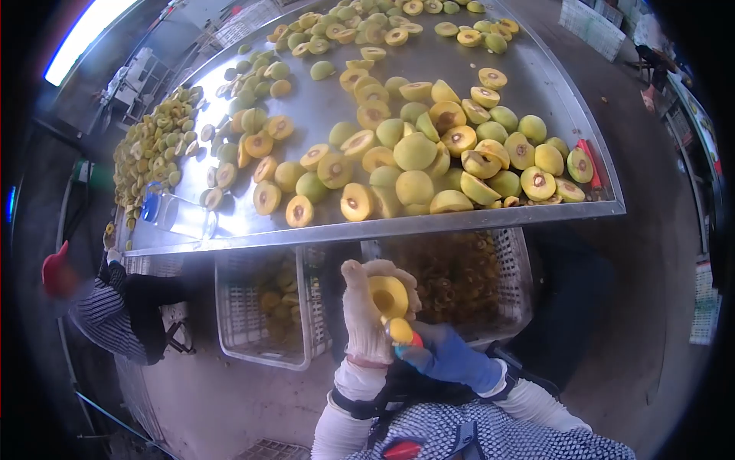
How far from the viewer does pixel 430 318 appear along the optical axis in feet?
2.23

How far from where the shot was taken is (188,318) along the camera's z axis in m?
1.06

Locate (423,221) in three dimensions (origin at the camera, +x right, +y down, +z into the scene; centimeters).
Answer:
(7.5, -2.1, 32.8)

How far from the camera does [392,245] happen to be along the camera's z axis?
73.9cm

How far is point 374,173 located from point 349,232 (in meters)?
0.10

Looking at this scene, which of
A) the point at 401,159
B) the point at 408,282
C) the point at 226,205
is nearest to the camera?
the point at 408,282

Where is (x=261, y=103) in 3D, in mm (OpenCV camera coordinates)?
(-342, -414, 594)

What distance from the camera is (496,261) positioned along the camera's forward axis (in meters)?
0.61

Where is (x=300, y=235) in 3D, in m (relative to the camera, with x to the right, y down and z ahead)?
(-0.118, -0.001, 0.384)

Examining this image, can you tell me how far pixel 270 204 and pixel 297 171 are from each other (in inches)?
3.32

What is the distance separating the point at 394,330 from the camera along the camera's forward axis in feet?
0.81

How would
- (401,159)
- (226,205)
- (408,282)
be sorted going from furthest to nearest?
(226,205), (401,159), (408,282)

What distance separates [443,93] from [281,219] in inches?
15.91

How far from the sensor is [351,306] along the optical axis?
27.4 centimetres

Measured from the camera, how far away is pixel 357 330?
0.27m

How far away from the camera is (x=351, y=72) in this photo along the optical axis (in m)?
0.43

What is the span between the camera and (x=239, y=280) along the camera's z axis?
0.74 m

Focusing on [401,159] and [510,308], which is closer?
[401,159]

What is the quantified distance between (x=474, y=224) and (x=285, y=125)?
1.510 ft

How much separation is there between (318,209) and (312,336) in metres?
0.33

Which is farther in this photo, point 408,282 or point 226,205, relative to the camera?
point 226,205

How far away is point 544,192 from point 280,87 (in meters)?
0.69
